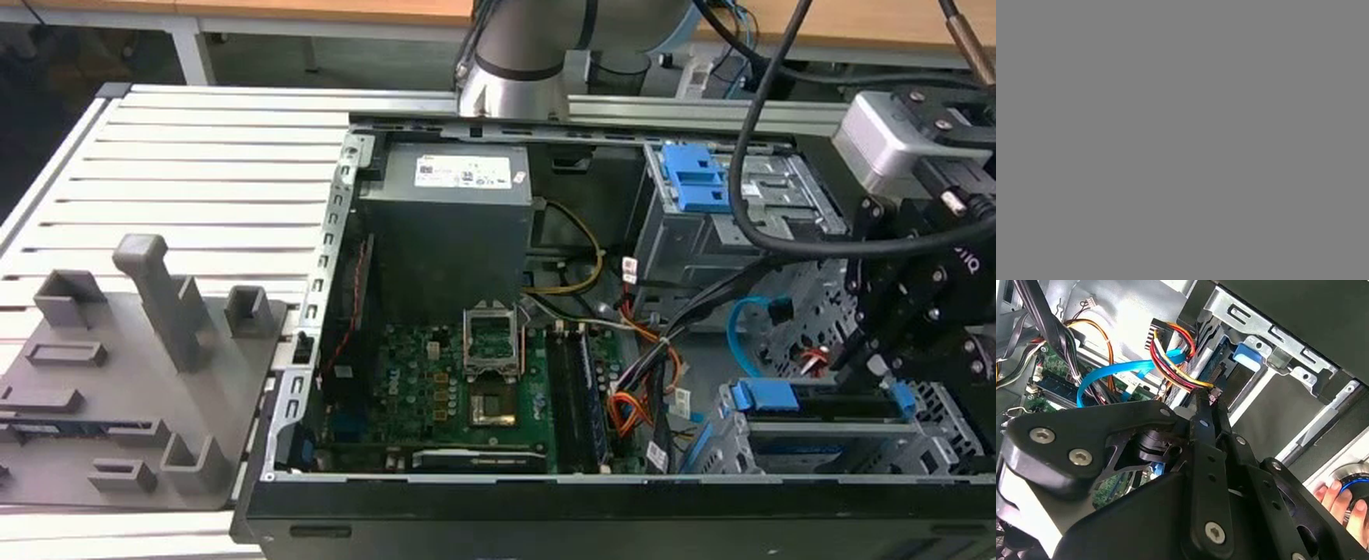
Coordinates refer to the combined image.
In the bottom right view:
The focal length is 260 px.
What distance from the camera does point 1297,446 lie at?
0.168 m

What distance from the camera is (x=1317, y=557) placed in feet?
0.284

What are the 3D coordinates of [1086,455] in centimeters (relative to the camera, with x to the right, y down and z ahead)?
(-2.7, 1.0, 7.2)

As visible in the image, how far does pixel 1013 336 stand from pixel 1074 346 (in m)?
0.048

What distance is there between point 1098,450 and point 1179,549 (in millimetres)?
36

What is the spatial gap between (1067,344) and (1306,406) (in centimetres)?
20.8

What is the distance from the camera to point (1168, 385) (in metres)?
0.247

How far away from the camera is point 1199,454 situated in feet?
0.296

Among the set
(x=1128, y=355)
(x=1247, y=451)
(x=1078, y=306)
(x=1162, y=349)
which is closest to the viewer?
(x=1247, y=451)

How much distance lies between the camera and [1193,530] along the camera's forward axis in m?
0.060

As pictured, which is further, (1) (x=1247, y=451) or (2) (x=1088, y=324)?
(2) (x=1088, y=324)

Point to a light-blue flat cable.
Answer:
(1113, 372)

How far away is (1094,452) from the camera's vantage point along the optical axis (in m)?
0.074

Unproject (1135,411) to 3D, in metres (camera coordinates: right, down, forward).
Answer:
(-0.019, -0.003, 0.102)

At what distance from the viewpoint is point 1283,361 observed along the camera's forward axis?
0.158 metres

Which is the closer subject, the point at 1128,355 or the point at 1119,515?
the point at 1119,515

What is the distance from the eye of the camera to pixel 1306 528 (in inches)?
3.80

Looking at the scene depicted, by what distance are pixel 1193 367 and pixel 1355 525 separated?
1.137 ft
